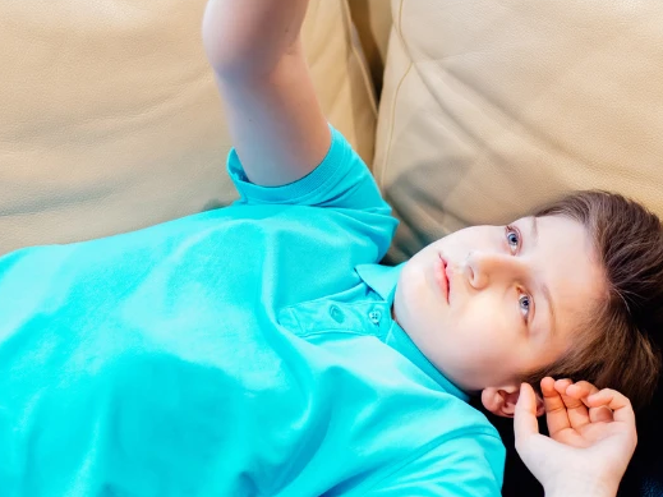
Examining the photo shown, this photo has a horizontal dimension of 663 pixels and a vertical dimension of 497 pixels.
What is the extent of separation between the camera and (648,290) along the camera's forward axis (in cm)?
114

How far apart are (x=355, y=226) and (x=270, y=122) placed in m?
0.20

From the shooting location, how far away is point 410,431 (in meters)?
1.08

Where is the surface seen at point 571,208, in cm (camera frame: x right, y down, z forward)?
(28, -5, 118)

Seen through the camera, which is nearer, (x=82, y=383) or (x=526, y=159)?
(x=82, y=383)

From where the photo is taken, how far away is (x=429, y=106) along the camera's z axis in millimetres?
1341

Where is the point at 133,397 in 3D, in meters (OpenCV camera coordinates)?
(-0.19, 0.15, 1.06)

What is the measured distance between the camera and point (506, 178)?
1.27m

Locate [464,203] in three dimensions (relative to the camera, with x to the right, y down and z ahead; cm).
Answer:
(17, -6, 132)

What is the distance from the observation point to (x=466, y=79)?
129 cm

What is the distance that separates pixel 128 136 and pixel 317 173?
0.23 m

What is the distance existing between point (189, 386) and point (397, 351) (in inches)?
9.2

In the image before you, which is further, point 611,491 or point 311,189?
point 311,189

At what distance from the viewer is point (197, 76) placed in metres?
1.27

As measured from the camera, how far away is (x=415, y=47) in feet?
4.45

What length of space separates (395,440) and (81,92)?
1.77 feet

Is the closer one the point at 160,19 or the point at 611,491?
the point at 611,491

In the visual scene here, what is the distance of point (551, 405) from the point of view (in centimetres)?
114

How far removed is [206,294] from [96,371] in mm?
139

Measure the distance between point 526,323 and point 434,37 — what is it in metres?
0.41

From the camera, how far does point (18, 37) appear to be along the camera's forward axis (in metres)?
1.20
